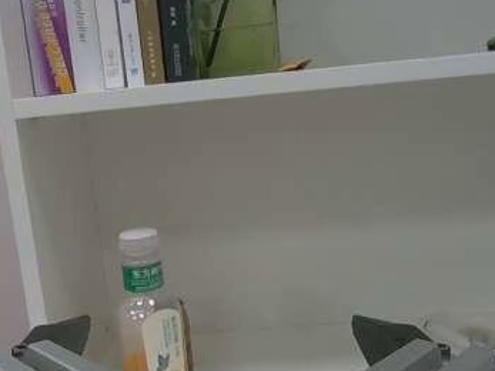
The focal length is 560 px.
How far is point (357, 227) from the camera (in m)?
0.757
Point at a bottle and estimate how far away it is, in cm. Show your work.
Location: (151, 317)
Edge pixels: (121, 304), (178, 299)
Apparent size = √((178 − 121)² + (304 − 299)²) = 57 px
Actual size ≈ 5.9 cm
Distance = focal length × actual size / apparent size = 560 × 5.9 / 57 = 58.0 cm
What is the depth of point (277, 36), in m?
0.601
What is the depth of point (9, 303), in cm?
82.5
